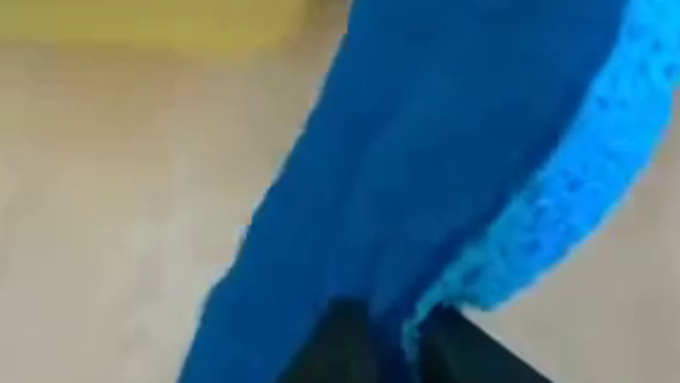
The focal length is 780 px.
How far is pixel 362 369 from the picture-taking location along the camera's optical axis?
0.263 ft

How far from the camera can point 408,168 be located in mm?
103

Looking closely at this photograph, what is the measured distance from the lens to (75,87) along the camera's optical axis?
195 mm

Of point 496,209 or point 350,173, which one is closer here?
point 496,209

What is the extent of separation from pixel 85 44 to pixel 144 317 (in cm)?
7.7

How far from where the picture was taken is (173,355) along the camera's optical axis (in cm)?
16.7

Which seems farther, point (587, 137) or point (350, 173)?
point (350, 173)

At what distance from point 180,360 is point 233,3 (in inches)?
3.33

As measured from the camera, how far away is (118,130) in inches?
7.49

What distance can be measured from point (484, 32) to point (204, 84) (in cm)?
10.8

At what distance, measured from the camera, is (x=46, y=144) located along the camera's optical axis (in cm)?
18.7

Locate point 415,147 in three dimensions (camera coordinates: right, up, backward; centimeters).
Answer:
(1.0, 0.6, -10.4)

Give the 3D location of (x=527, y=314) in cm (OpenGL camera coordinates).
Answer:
(4.3, -2.8, -17.7)

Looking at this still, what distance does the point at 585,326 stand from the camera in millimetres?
176

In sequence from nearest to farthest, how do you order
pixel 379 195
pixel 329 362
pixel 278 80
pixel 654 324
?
pixel 329 362, pixel 379 195, pixel 654 324, pixel 278 80

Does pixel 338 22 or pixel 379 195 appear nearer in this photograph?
pixel 379 195

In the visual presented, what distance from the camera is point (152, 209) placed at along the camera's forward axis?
18.2 cm

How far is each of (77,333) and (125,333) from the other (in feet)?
0.03

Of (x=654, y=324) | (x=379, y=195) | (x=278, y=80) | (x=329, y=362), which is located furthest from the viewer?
(x=278, y=80)

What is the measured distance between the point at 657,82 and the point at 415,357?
4.3 centimetres

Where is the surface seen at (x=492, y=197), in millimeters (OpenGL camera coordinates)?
(17, -1, -89)

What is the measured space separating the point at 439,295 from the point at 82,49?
0.472ft

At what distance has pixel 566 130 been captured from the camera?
87mm
